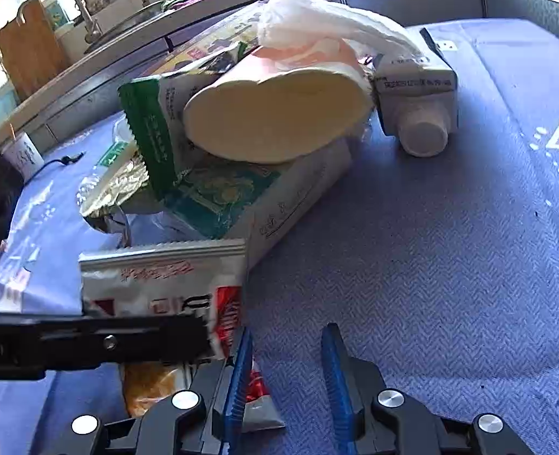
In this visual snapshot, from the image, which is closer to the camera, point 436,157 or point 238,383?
point 238,383

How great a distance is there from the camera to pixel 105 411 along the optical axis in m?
0.13

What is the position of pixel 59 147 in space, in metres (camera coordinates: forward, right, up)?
(0.579, -0.459, 0.179)

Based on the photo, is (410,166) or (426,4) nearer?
(410,166)

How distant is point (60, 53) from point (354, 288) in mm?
1411

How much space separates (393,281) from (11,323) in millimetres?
150

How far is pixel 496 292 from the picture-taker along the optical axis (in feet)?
0.36

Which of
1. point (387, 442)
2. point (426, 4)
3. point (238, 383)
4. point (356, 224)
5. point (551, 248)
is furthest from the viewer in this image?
point (426, 4)

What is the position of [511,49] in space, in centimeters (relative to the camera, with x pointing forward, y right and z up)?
(23.6, 22.5, 18.3)

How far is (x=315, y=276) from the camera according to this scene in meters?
0.15

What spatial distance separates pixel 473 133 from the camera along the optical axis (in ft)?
0.56

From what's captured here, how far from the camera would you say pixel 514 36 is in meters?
0.26

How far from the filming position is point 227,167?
0.16 metres

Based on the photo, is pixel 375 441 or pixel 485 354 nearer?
pixel 375 441

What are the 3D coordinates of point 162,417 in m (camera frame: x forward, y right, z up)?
(0.067, -0.028, -0.045)

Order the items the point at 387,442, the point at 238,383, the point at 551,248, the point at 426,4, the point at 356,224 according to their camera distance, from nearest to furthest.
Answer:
the point at 387,442
the point at 238,383
the point at 551,248
the point at 356,224
the point at 426,4

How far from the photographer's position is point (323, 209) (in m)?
0.17

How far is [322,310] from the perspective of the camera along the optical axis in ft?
0.44

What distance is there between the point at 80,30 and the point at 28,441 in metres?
1.21

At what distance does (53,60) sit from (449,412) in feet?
4.87

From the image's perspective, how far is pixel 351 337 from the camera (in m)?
0.12

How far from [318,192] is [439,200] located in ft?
0.21

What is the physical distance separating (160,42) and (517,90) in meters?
0.71
